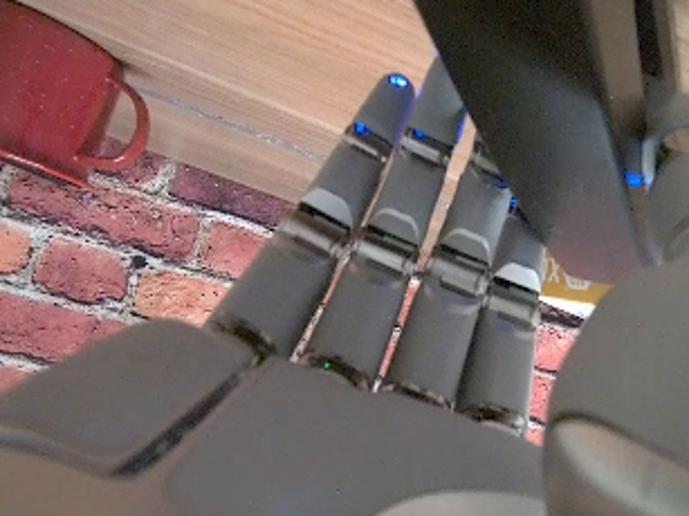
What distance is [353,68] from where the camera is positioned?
24.0cm

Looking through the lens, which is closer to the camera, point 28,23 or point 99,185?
point 28,23

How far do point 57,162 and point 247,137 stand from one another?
0.448 ft

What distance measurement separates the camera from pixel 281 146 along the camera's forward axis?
426mm

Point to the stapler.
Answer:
[515, 37]

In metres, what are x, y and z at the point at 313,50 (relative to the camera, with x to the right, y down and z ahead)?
(-0.011, -0.088, 0.241)

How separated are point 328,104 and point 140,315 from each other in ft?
1.478

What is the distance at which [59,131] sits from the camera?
1.121ft

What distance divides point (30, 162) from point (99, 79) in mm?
62

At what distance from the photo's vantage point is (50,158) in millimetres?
340

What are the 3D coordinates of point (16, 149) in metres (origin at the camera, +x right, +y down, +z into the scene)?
(-0.175, -0.055, 0.330)

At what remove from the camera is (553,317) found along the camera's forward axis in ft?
2.206

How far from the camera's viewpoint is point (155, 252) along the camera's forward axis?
665 millimetres

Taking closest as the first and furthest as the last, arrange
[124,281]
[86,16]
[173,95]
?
1. [86,16]
2. [173,95]
3. [124,281]

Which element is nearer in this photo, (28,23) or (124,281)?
(28,23)

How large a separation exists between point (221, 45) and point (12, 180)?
485 millimetres

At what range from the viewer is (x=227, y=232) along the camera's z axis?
2.199 ft

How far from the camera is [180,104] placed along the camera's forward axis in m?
0.414
